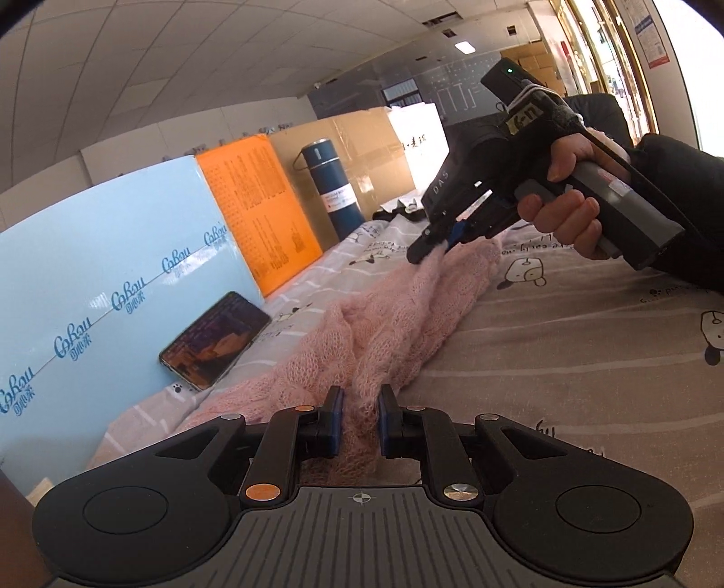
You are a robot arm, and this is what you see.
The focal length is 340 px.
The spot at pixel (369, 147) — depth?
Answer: 79.1 cm
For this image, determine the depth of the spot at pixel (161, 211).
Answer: 37.0 cm
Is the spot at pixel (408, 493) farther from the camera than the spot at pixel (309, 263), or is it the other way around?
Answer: The spot at pixel (309, 263)
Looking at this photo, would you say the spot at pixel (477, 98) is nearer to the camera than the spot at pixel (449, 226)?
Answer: No
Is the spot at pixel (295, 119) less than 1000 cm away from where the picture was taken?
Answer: Yes
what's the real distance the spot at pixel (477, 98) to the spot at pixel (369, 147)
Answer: 582.1 cm
